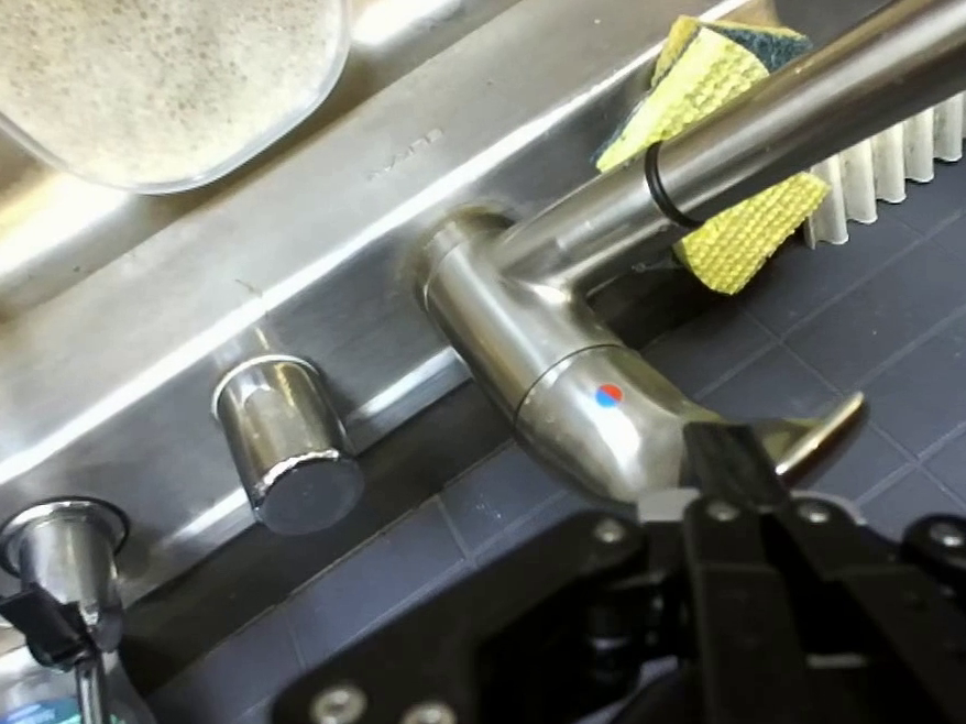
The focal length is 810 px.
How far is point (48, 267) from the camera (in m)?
0.37
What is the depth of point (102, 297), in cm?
36.1
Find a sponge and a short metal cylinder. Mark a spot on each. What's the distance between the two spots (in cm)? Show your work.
Sponge: pixel (717, 56), depth: about 30.2 cm
Short metal cylinder: pixel (297, 469), depth: about 29.5 cm
Difference in the image plane: about 21.8 cm
Depth difference = 30.2 - 29.5 = 0.7 cm
Total distance = sqrt(difference in the image plane^2 + depth difference^2) = sqrt(21.8^2 + 0.7^2) = 21.8 cm
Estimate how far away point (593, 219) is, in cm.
27.5
